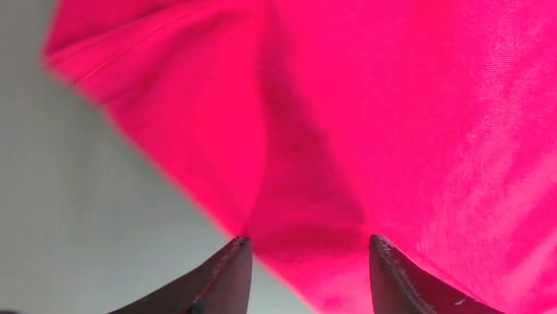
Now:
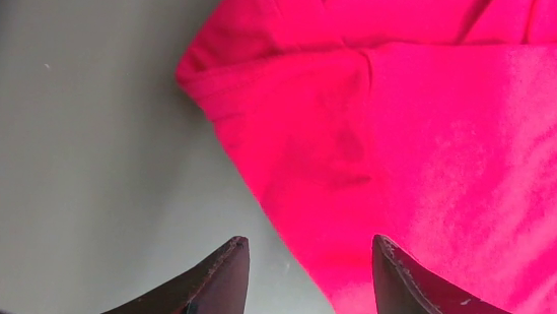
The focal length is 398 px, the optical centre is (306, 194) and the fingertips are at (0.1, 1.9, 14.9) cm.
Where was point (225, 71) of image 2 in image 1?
[100, 40]
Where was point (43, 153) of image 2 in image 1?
out of view
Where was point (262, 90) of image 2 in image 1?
[152, 57]
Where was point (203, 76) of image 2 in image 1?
[75, 51]
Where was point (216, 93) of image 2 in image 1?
[95, 70]
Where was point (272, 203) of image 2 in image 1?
[200, 187]
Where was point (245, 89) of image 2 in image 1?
[128, 59]
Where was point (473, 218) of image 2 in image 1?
[448, 172]
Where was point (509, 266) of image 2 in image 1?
[503, 221]
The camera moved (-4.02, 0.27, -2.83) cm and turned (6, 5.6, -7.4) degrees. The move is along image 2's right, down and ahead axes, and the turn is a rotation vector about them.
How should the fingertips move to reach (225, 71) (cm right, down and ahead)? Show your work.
In image 1: (100, 40)
Lens distortion: small
Corrected for the turn = (100, 40) rotated by (-6, -5.6, 7.4) degrees = (77, 52)
Parallax in x = 77 - 225 = -148 px
Pixels from centre = 77 - 306 = -229 px
Depth = (focal length · move right - pixels from centre · move ahead) / parallax = (398 · (-4.02) - (-229) · (-2.83)) / (-148) = (-1599.96 - 648.07) / (-148) = -2248.03 / (-148) = 15.2 cm
Right of the camera = (x - centre x) · depth / focal length = (225 - 306) · 15.2 / 398 = -3.1 cm
Down from the camera = (y - centre y) · depth / focal length = (71 - 194) · 15.2 / 398 = -4.7 cm
From the fingertips = (right, down, depth) - fingertips = (-3.1, -4.7, 15.2) - (0.1, 1.9, 14.9) = (-3.2, -6.6, 0.3) cm
If I closed now, would that point be between the fingertips? no
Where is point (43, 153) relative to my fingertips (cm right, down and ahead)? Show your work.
In image 1: out of view, so can't triangulate
Estimated depth ≈ 15.4 cm
Right of the camera = (x - centre x) · depth / focal length = (43 - 306) · 15.4 / 398 = -10.2 cm
Down from the camera = (y - centre y) · depth / focal length = (153 - 194) · 15.4 / 398 = -1.6 cm
From the fingertips = (right, down, depth) - fingertips = (-10.2, -1.6, 15.4) - (0.1, 1.9, 14.9) = (-10.3, -3.5, 0.5) cm
If I closed now, would that point be between the fingertips? no
